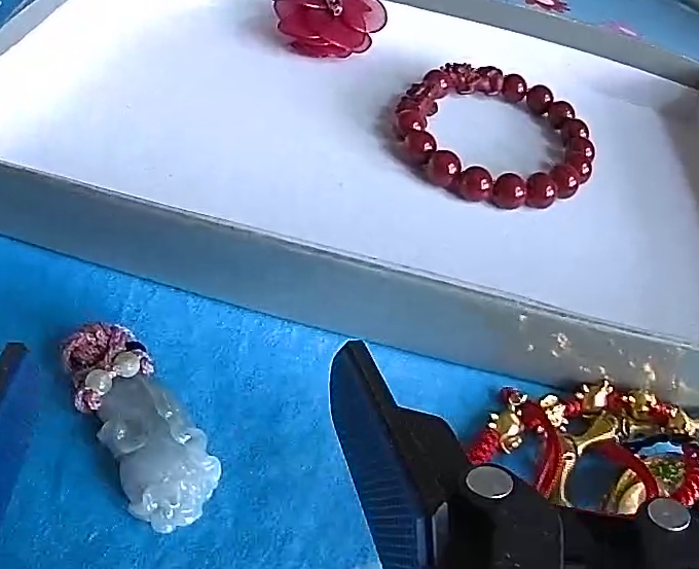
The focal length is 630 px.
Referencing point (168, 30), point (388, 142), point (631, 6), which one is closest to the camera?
point (388, 142)

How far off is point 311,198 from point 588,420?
10.5cm

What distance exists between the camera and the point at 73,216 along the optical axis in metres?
0.149

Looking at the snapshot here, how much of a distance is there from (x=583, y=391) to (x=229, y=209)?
11.4 centimetres

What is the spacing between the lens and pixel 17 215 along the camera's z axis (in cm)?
15.4

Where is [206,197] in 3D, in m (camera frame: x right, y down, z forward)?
(-0.043, -0.026, 0.187)

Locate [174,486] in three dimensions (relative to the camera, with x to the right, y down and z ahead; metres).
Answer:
(-0.033, 0.041, 0.120)

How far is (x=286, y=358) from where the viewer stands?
158 millimetres

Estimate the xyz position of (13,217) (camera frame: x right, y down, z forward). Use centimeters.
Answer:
(-9.1, -1.7, 15.5)

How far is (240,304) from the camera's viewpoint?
0.533 ft

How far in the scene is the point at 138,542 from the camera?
120mm

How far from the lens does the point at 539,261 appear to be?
0.193m

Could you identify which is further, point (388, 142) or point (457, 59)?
point (457, 59)

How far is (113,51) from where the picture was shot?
232mm

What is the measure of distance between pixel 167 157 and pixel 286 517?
0.398ft

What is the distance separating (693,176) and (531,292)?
118mm

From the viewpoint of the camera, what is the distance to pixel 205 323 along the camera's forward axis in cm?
16.0

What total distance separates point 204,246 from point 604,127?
0.612ft

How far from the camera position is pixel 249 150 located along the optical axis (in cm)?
20.4

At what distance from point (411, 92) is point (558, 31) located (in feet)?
0.285

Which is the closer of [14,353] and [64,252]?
[14,353]

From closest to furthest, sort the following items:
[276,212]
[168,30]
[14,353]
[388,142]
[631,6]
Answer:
[14,353] < [276,212] < [388,142] < [168,30] < [631,6]
